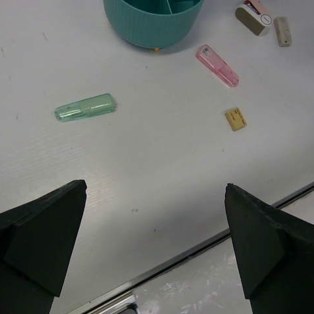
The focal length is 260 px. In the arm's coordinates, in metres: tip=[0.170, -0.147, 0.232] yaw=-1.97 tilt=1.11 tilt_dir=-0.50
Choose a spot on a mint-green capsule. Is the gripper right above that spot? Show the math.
Mint-green capsule: pixel (85, 108)
Going straight down, the gripper lands at: (130, 204)
Error right in the image ≈ -0.070 m
Error up in the image ≈ 0.133 m
Image right, in the arm's axes = (cos(yaw), sin(yaw)) = (cos(-1.97), sin(-1.97)) = (-0.389, -0.921)
Image up, in the arm's axes = (-sin(yaw), cos(yaw)) = (0.921, -0.389)
Move = error right × image right + error up × image up = -0.070 × (-0.389, -0.921) + 0.133 × (0.921, -0.389) = (0.150, 0.013) m
Goal = tip + move = (0.170, -0.147) + (0.150, 0.013) = (0.320, -0.134) m
Distance to move = √(0.150² + 0.013²) = 0.151 m
Lined up (within 0.02 m)? 0.151 ≥ 0.02, so no
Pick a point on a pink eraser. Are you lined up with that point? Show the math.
Pink eraser: pixel (217, 65)
Going straight down, the gripper lands at: (130, 204)
Error right in the image ≈ 0.131 m
Error up in the image ≈ 0.224 m
Image right, in the arm's axes = (cos(yaw), sin(yaw)) = (cos(-1.97), sin(-1.97)) = (-0.389, -0.921)
Image up, in the arm's axes = (-sin(yaw), cos(yaw)) = (0.921, -0.389)
Move = error right × image right + error up × image up = 0.131 × (-0.389, -0.921) + 0.224 × (0.921, -0.389) = (0.155, -0.208) m
Goal = tip + move = (0.170, -0.147) + (0.155, -0.208) = (0.325, -0.355) m
Distance to move = √(0.155² + (-0.208)²) = 0.259 m
Lined up (within 0.02 m)? 0.259 ≥ 0.02, so no
